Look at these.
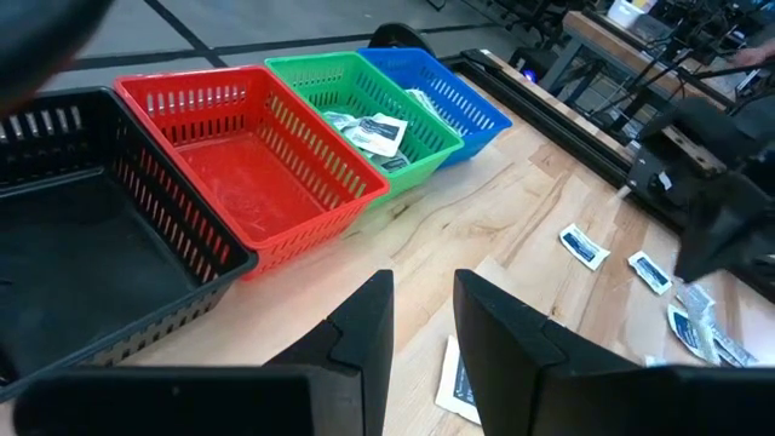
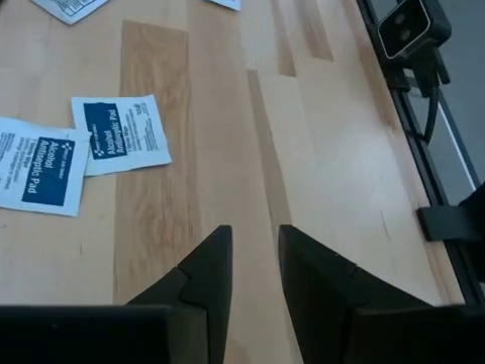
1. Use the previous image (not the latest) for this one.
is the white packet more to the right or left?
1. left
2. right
2. right
